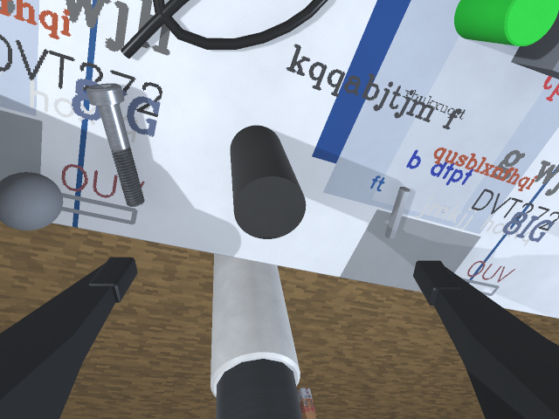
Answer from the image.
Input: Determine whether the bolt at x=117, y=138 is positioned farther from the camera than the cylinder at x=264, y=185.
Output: yep
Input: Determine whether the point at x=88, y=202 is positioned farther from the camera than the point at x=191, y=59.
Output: yep
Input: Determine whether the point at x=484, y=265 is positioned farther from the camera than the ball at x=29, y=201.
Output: yep
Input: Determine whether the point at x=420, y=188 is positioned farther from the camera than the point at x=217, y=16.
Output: yep
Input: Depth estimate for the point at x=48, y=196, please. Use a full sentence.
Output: The point at x=48, y=196 sits 20.8 centimetres from the camera.
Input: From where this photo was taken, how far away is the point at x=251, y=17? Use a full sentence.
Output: The estimated depth of the point at x=251, y=17 from the camera is 19.8 centimetres.
